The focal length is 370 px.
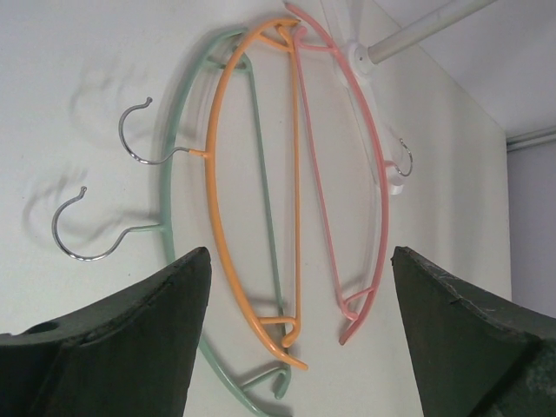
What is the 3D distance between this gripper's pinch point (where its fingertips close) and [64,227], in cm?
21.5

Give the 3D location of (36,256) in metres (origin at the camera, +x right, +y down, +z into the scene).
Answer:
(-0.168, 0.034, 0.273)

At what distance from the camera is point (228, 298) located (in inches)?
14.11

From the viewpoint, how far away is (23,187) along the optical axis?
10.80 inches

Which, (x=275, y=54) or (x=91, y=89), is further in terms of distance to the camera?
(x=275, y=54)

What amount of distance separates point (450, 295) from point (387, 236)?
447 millimetres

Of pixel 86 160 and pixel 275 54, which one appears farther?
pixel 275 54

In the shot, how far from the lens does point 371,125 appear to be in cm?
50.2

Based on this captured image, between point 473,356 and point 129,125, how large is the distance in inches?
12.47

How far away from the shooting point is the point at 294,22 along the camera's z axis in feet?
1.51

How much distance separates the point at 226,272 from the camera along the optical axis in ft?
1.16

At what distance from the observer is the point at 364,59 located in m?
0.49

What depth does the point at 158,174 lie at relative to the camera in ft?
1.10

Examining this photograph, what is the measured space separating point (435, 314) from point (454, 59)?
0.72 m

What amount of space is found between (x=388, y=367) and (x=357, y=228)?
19.2 centimetres

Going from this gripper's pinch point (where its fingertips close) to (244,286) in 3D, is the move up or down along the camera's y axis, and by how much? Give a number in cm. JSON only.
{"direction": "down", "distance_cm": 5.8}

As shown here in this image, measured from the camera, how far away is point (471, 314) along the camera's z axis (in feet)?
0.26

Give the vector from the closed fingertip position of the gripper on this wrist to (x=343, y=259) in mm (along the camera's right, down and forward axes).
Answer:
(73, 45, 313)

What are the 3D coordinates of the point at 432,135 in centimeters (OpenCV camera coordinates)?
(27.4, -12.8, 64.0)

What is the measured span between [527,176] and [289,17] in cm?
72.9

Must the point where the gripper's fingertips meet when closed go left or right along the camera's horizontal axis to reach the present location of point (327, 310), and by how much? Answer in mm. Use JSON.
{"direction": "right", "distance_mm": 48}

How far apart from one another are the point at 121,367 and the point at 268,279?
1.025 ft

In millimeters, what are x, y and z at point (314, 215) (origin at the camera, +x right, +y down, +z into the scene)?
(44, 8, 440)

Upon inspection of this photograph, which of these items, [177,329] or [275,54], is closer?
[177,329]

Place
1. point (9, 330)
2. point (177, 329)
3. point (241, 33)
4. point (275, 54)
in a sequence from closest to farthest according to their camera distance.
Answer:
point (177, 329), point (9, 330), point (241, 33), point (275, 54)

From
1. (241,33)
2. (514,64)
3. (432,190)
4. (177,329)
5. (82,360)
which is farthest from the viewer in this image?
(514,64)

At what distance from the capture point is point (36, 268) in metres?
0.27
